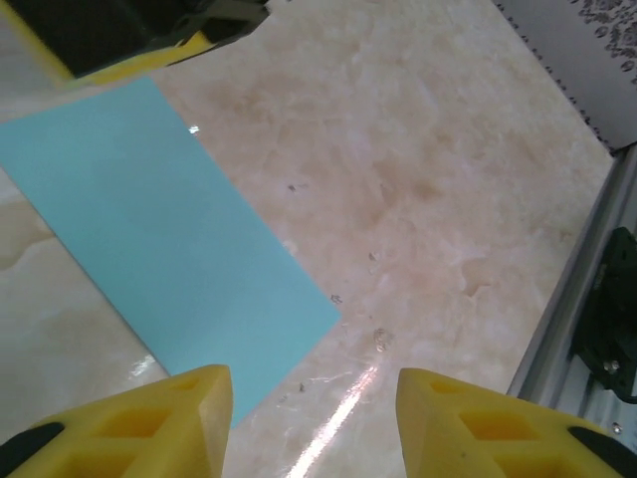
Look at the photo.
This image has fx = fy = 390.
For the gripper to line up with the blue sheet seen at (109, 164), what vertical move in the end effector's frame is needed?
Shift 1.6 centimetres up to line up.
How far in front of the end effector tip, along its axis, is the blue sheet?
The blue sheet: 14.1 centimetres.
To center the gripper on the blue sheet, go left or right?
For the blue sheet, it's left.
